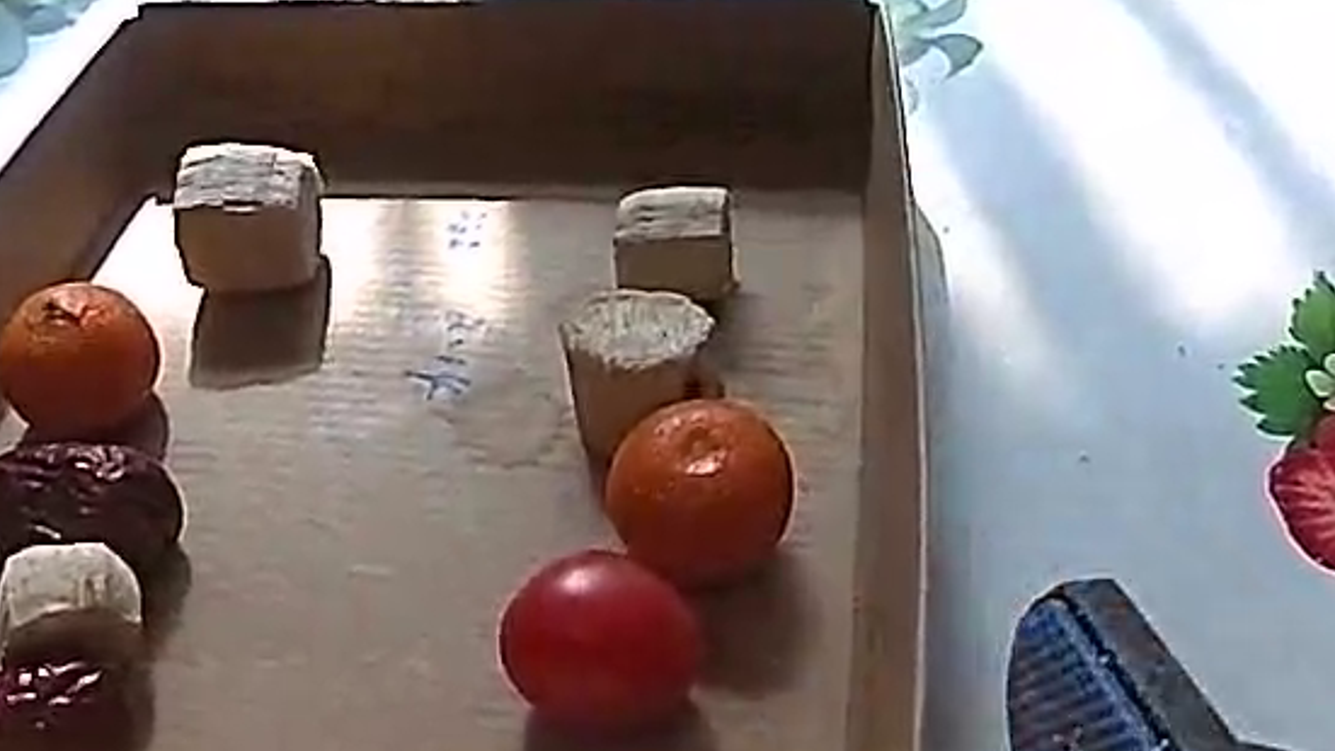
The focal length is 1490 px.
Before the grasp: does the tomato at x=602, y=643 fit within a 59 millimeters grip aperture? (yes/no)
yes
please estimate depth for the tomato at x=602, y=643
22.8 centimeters, roughly.
